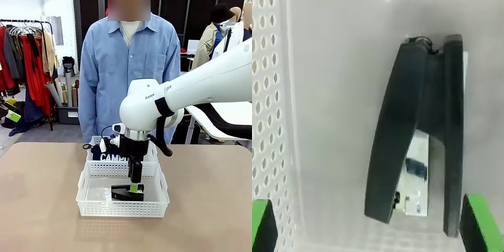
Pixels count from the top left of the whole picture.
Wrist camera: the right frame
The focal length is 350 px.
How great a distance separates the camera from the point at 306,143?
0.778 ft

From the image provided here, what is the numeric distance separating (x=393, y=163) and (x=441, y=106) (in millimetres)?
43

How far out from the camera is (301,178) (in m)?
0.248

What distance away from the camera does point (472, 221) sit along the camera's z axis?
124 millimetres

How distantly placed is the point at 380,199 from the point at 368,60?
0.085 meters

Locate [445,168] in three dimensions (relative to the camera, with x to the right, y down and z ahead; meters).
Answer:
(0.040, 0.025, 0.201)

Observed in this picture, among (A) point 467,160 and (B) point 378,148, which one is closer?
(B) point 378,148

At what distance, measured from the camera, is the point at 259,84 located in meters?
0.190

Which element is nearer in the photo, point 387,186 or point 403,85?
point 403,85

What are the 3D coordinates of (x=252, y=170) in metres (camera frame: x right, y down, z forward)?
(-0.072, 0.026, 0.191)

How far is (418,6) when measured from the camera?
0.631 feet

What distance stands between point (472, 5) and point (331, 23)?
85 mm

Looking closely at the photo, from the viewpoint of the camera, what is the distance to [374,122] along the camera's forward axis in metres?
0.223

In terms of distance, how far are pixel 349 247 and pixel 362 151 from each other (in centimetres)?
8.5

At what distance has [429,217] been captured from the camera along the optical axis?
0.243 meters

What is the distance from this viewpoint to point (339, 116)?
8.88 inches

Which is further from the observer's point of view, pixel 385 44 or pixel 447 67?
pixel 385 44
